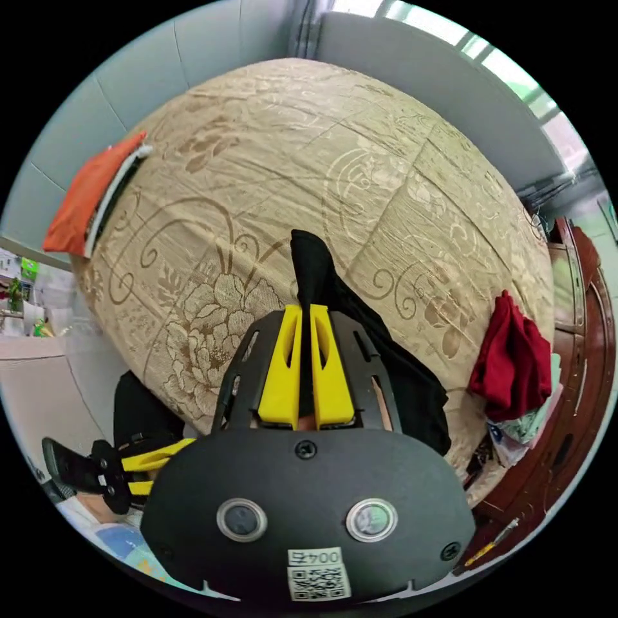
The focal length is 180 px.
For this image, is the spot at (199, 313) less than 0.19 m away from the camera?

no

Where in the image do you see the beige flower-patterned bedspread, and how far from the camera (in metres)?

(309, 161), 0.434 m

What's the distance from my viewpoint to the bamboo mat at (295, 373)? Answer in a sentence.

I'd need a view that shows the bamboo mat, and this one doesn't.

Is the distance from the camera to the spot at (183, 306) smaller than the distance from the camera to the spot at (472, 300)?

yes

